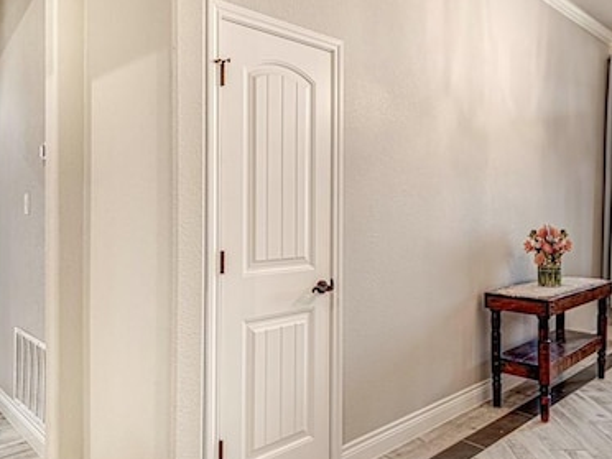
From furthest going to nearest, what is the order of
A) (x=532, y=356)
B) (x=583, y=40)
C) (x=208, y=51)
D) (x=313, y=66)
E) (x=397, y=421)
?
(x=583, y=40) > (x=532, y=356) > (x=397, y=421) > (x=313, y=66) > (x=208, y=51)

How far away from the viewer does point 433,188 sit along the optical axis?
3.11 metres

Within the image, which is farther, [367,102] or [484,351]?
[484,351]

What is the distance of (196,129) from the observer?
187 cm

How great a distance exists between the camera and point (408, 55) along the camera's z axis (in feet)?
9.52

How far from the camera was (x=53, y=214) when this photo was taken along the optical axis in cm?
234

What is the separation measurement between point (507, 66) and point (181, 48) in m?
2.74

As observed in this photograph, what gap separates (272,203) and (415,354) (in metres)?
1.36

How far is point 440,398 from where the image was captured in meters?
3.23

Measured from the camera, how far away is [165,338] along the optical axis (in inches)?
74.2

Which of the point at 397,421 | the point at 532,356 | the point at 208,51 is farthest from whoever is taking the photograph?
the point at 532,356

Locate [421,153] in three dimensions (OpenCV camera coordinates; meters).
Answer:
(0.67, -0.44, 3.01)

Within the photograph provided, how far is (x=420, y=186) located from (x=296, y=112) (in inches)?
39.9

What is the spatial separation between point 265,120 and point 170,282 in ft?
2.64

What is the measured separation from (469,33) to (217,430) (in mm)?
2786

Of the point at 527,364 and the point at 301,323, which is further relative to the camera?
the point at 527,364

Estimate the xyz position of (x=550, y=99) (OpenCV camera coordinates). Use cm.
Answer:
(203, -108, 427)

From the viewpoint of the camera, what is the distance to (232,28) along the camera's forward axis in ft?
6.88

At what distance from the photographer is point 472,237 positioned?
11.4ft

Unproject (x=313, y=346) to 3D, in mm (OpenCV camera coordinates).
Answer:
(37, 538, 2467)

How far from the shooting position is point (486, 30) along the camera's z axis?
349 centimetres

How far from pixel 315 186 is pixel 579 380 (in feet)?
9.61

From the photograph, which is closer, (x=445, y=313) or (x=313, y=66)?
(x=313, y=66)
